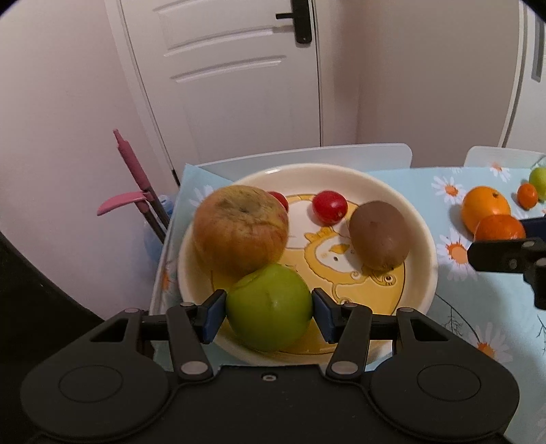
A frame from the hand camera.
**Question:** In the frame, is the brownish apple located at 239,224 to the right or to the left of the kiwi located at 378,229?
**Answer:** left

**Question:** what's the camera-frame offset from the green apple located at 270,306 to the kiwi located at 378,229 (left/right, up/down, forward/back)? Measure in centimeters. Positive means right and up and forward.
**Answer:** (8.1, 4.0, 5.6)

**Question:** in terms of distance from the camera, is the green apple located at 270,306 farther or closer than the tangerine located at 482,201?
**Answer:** closer

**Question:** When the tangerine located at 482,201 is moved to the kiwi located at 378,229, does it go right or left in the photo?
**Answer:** left

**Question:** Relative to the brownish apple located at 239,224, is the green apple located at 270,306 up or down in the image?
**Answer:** down

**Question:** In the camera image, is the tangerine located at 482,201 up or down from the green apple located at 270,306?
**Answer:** up

